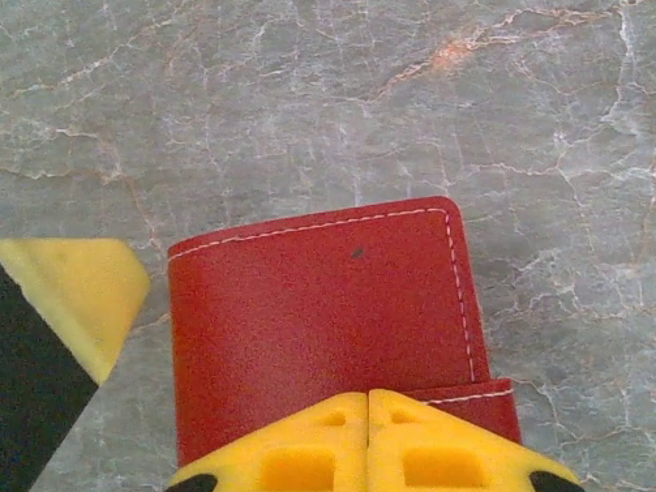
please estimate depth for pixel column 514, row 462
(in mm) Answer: 65 mm
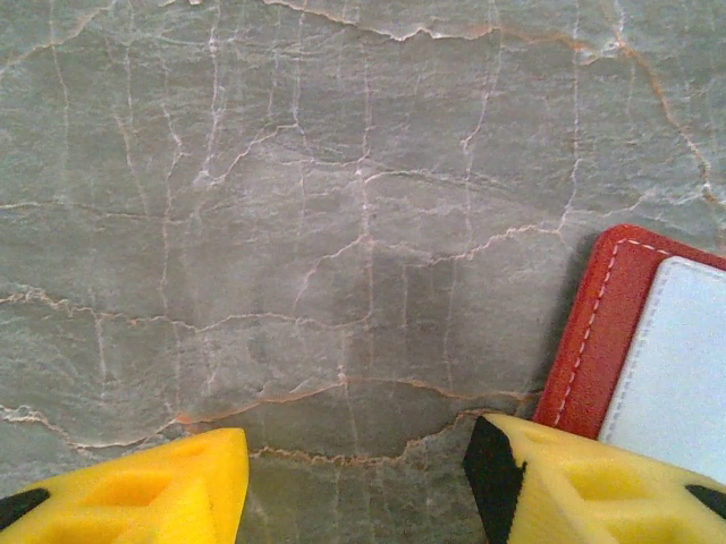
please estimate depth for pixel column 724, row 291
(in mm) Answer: 86 mm
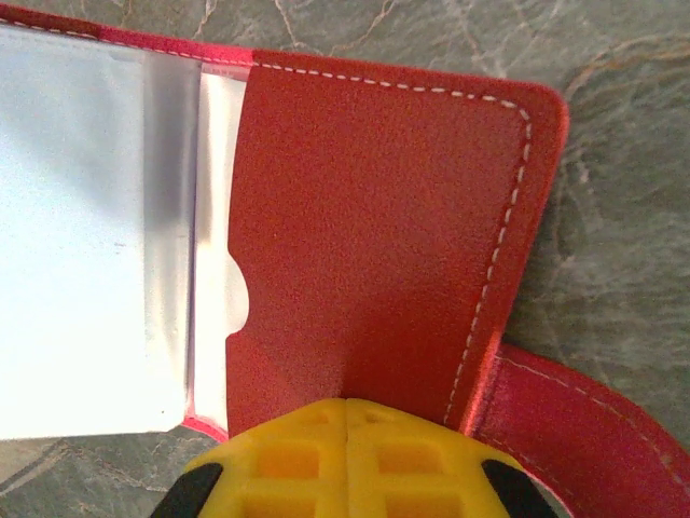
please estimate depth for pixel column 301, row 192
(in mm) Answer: 82 mm
